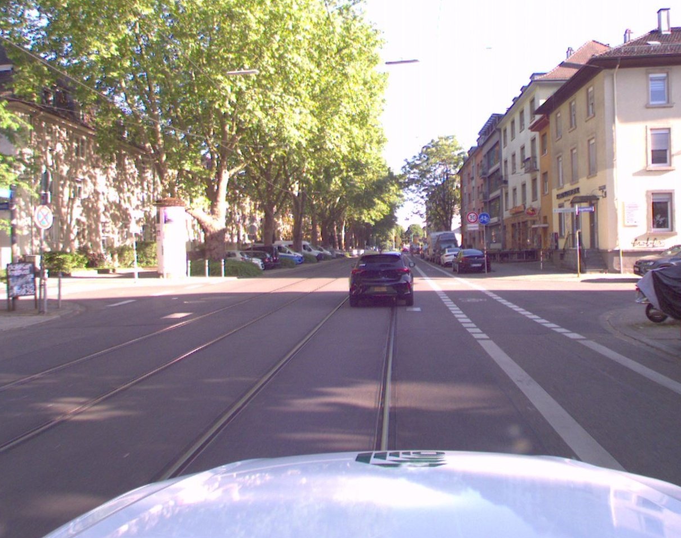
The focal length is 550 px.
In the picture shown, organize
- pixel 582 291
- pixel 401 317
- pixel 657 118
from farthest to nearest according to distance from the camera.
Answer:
pixel 657 118 → pixel 582 291 → pixel 401 317

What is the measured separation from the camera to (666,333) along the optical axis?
899cm

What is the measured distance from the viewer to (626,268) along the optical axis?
24.0m

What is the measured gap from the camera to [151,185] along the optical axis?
2035 inches

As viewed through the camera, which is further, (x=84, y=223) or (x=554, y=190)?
(x=84, y=223)

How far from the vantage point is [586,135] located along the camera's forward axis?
26.9m

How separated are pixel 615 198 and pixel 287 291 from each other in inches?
616

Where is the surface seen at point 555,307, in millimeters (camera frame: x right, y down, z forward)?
(5570, 968, 13632)

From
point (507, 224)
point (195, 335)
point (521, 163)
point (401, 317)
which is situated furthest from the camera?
point (507, 224)

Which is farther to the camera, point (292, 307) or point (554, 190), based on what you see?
point (554, 190)

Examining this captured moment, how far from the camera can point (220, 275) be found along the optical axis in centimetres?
3140

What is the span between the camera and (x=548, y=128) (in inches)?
1444

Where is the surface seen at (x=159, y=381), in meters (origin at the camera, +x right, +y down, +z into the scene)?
(-2.13, 1.32, 6.89)

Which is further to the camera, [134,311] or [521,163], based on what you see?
[521,163]

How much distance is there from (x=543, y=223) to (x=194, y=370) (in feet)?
118

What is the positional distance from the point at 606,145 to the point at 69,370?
2428 cm

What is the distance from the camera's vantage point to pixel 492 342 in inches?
339

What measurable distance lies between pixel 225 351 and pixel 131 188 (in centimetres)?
4311

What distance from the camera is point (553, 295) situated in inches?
652

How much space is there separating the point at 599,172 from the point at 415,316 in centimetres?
1822

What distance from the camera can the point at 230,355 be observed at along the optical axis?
27.3 ft

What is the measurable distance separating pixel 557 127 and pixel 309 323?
2649cm

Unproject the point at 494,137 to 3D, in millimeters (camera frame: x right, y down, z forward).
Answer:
(16610, -13828, 56394)
